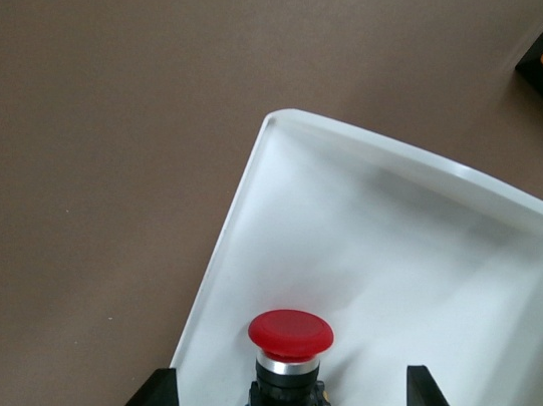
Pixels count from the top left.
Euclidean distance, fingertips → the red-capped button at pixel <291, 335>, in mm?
My estimate: 16 millimetres.

